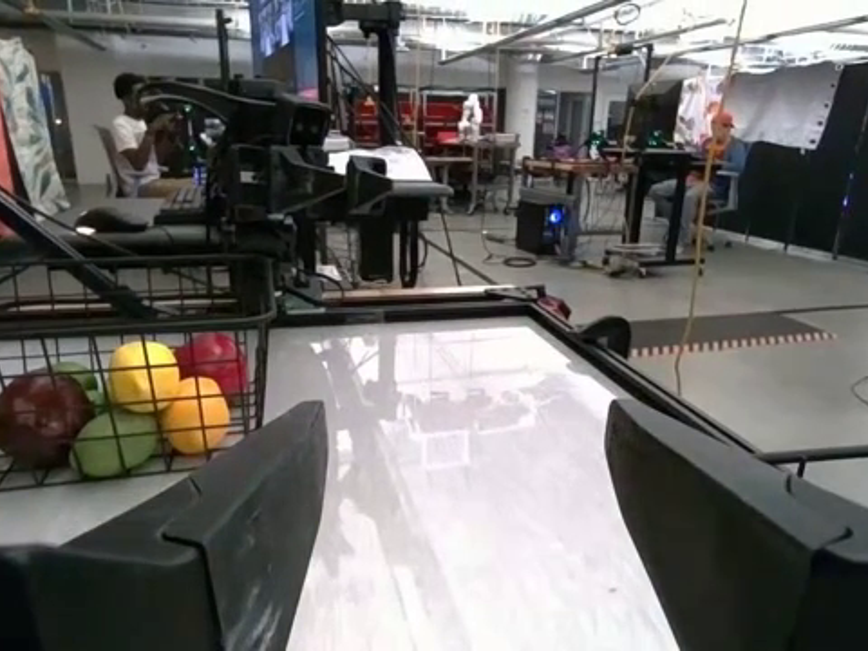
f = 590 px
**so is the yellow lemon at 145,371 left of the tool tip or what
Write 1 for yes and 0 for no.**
1

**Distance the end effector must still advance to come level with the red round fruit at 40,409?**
Close to 25.9 centimeters.

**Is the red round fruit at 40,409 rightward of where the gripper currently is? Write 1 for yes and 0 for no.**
0

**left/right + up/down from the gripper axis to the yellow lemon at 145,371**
It's 19.7 centimeters left and 11.5 centimeters down in the gripper's frame.

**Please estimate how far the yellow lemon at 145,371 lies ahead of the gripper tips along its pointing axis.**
Roughly 27.5 centimeters ahead of the tips.

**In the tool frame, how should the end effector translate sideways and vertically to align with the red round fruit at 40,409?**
Move 26.7 centimeters left and 13.7 centimeters down.

